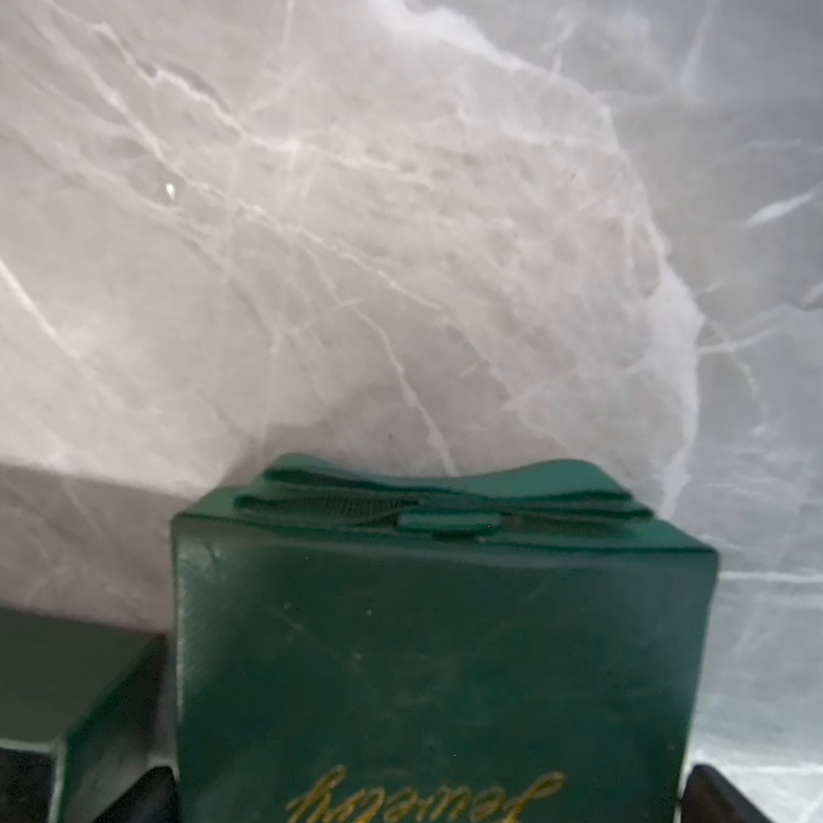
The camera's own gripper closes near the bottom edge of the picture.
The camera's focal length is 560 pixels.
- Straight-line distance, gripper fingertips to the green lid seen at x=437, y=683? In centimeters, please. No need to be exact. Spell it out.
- Two centimetres
